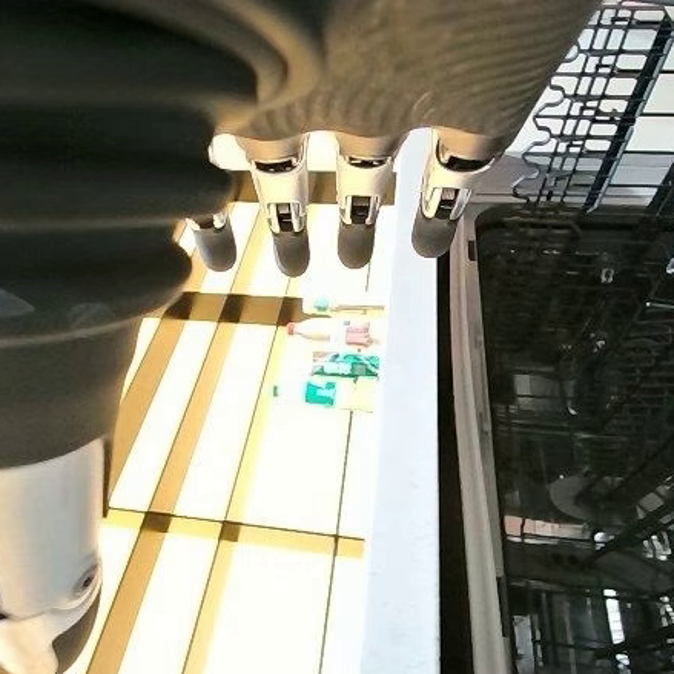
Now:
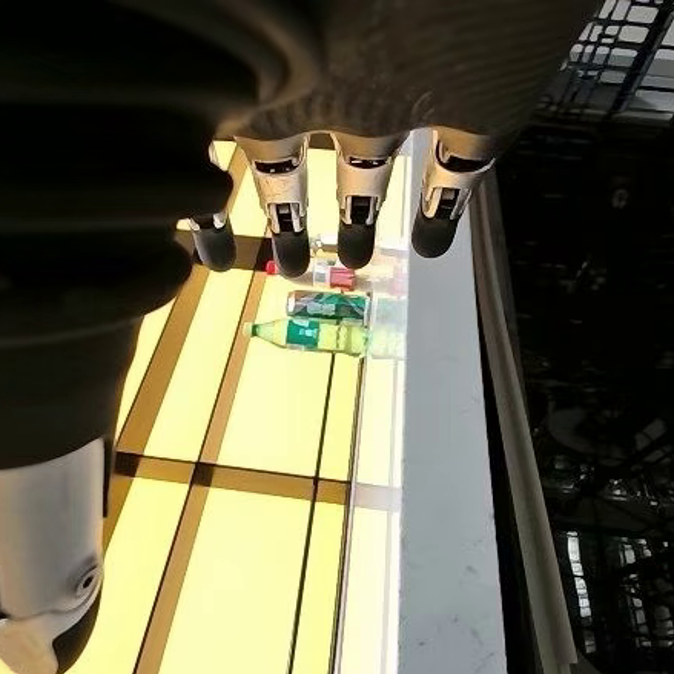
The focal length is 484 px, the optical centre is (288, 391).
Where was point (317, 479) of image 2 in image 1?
[337, 537]
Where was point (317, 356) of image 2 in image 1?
[335, 416]
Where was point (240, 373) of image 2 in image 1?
[262, 435]
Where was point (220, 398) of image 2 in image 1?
[244, 460]
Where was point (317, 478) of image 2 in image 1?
[337, 536]
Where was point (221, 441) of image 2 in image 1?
[247, 501]
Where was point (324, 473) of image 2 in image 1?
[344, 531]
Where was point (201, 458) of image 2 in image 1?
[228, 517]
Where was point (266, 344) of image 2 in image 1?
[286, 405]
